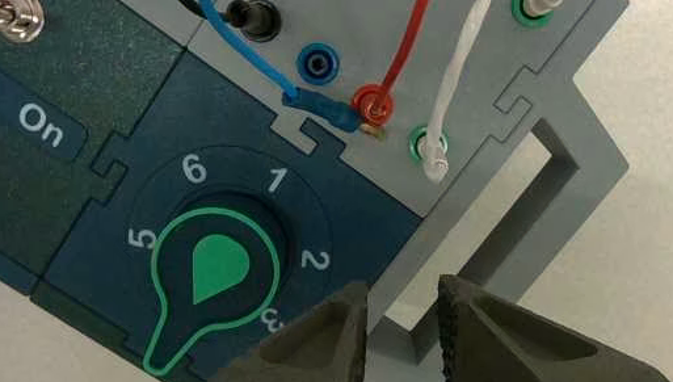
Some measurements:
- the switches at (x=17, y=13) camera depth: 7.2 inches
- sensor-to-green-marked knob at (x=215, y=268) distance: 7.1 inches
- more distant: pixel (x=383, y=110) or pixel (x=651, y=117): pixel (x=651, y=117)
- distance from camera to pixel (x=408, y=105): 7.4 inches
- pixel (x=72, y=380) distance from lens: 12.4 inches
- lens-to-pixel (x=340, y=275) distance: 7.9 inches
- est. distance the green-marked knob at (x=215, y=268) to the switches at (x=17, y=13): 4.1 inches
